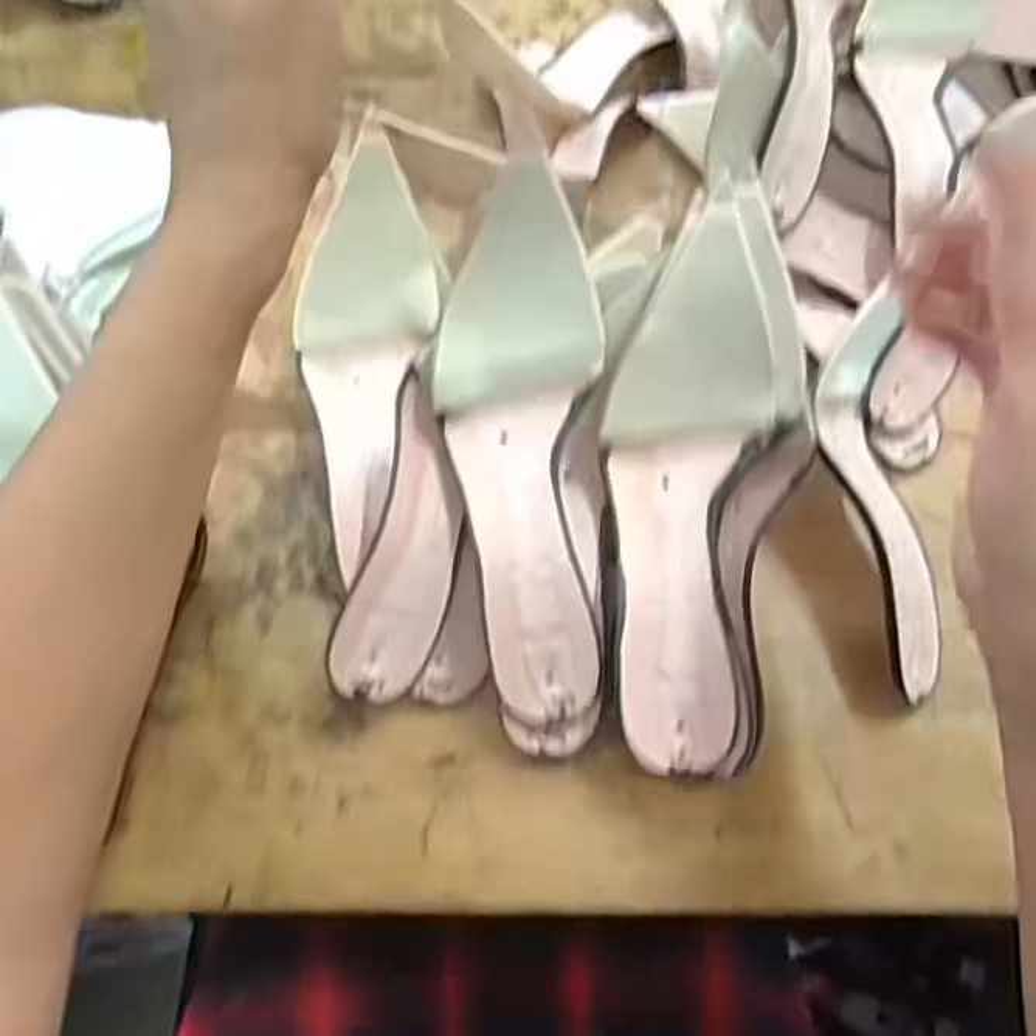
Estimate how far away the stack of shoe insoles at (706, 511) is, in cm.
38.0
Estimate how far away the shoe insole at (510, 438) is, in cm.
38.1
